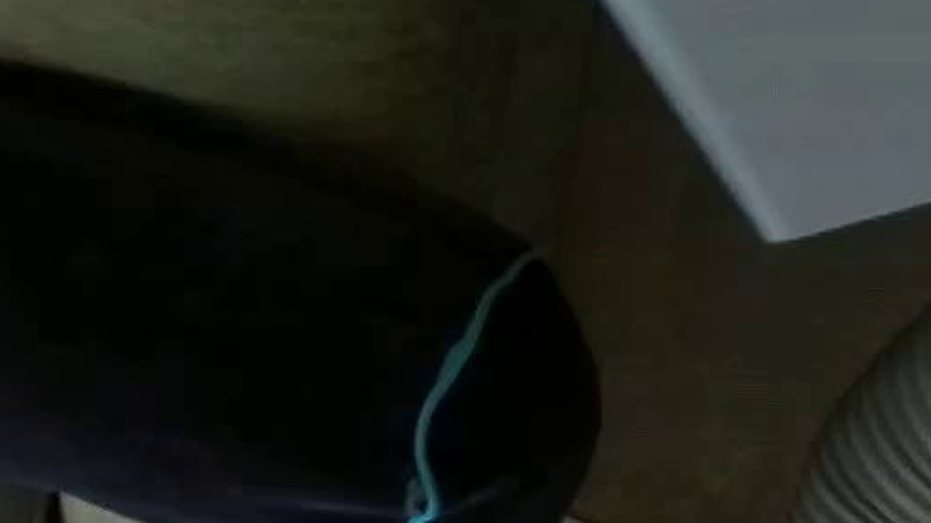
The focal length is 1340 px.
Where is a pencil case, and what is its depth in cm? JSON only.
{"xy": [86, 310], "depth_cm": 48.1}
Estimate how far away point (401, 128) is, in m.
0.565
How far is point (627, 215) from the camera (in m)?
1.311
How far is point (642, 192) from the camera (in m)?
1.292
